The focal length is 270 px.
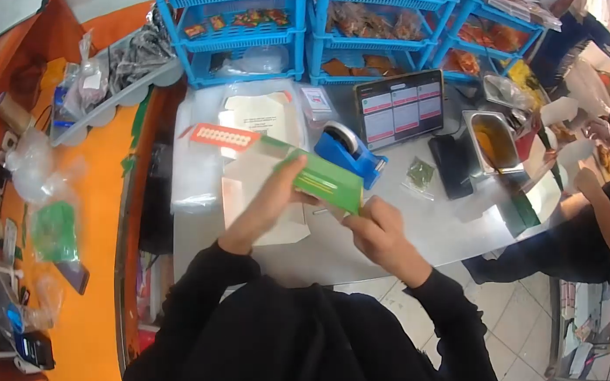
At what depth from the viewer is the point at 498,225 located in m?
0.552

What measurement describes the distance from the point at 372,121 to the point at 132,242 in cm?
65.7

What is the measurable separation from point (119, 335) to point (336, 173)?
614 millimetres

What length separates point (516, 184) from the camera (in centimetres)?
58.2

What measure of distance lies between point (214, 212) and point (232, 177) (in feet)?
0.266

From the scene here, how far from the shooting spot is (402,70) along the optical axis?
69.0 centimetres

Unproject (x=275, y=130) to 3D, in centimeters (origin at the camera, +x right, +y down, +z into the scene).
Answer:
(-6.2, -12.5, 55.4)

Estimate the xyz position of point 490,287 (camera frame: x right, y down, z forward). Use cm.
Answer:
(108.0, 60.0, 122.6)

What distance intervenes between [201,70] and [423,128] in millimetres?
624

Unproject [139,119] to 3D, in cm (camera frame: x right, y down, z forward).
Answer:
(-46.3, -19.0, 62.8)

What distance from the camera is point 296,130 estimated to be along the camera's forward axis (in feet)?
1.856

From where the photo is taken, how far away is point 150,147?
2.215 ft

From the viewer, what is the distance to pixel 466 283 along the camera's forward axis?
124.6 cm

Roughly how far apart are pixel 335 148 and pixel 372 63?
1.129ft

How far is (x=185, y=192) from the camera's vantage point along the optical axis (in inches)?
20.86

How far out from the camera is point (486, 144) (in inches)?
23.99

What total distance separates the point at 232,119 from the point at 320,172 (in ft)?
1.042

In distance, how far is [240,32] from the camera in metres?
0.556
